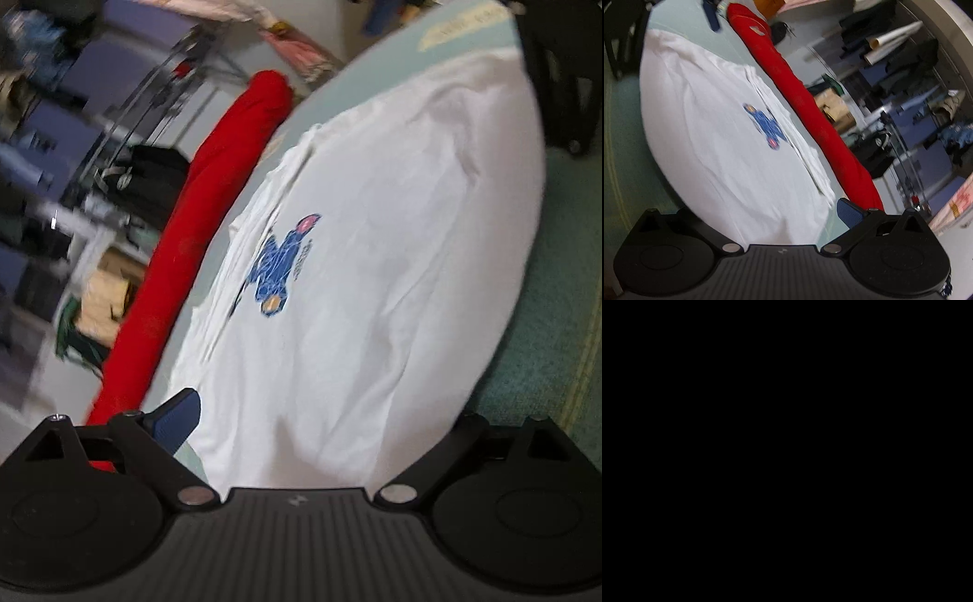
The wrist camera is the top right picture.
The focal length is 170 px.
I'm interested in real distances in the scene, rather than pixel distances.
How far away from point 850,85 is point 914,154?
1.583m

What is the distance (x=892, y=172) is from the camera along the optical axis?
2.361 m

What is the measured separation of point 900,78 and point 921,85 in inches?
15.60

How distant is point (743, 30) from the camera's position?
2.837 feet

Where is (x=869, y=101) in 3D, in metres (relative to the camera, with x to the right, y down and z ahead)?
(1.407, -0.920, 2.420)

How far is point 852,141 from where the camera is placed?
2031mm

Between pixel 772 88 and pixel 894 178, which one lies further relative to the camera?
pixel 894 178

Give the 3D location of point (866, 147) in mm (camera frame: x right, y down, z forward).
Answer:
(807, -103, 1508)

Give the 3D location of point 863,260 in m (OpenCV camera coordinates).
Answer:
(0.028, 0.035, 0.047)

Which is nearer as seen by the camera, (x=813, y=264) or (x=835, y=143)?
(x=813, y=264)

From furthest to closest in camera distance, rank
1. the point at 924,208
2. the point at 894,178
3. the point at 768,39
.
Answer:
the point at 894,178 > the point at 924,208 > the point at 768,39

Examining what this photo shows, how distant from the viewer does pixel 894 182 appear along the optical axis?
2.357 m

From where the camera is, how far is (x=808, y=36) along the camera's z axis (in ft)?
7.741

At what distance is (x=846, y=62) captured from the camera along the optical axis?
95.51 inches

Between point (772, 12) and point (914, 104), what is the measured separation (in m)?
2.092

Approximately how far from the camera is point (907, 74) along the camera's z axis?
1500 mm

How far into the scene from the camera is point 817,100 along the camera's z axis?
6.485 ft

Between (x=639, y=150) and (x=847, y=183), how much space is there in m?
0.836

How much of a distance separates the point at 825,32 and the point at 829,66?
2.288 ft

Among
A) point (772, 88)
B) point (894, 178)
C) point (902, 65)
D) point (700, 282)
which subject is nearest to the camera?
point (700, 282)

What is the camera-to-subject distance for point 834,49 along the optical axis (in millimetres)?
2448

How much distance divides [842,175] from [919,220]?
786mm

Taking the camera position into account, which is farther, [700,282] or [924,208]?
[924,208]
